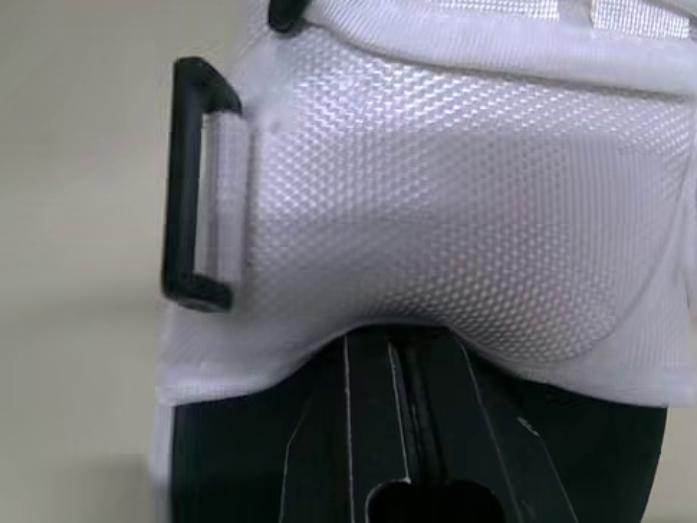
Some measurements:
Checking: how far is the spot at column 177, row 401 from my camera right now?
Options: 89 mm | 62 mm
89 mm
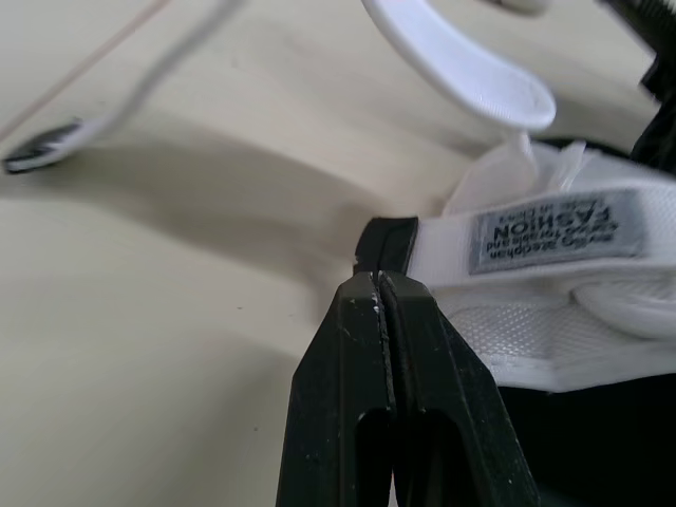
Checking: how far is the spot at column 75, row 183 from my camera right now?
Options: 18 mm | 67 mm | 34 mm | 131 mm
131 mm
